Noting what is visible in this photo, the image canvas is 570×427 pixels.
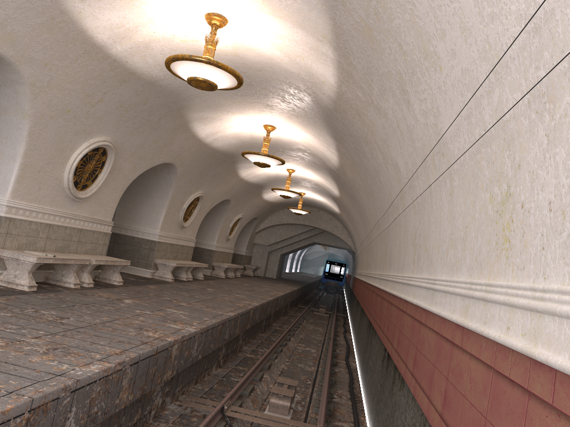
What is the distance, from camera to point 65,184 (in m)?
8.31

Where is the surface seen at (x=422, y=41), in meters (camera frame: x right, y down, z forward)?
(0.92, -1.16, 3.31)

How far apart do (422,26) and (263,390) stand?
680 cm

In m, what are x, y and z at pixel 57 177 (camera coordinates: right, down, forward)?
(-3.73, -0.59, 8.08)

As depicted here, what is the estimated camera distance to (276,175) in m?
17.0

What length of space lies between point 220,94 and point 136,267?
5.92 m

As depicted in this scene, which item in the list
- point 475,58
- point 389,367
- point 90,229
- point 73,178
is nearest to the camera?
point 475,58

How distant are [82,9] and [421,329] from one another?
17.1 feet

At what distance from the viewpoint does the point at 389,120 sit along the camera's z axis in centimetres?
527

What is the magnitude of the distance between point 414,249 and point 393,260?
6.73ft

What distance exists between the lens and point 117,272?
9.96m

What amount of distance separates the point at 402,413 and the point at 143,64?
19.6ft

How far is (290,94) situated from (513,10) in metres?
6.59

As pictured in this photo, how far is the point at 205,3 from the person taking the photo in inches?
236

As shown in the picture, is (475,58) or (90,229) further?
(90,229)

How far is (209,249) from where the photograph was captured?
62.2ft

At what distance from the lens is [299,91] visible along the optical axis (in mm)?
8043

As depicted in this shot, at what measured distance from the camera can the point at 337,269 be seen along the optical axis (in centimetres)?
4656

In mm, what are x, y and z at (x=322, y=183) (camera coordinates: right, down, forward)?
(1236, -998, 16234)

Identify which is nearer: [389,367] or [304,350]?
[389,367]

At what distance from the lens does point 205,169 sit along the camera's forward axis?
44.1ft

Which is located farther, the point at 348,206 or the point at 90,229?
the point at 348,206

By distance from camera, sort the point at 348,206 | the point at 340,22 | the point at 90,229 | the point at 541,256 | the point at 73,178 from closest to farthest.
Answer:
the point at 541,256, the point at 340,22, the point at 73,178, the point at 90,229, the point at 348,206
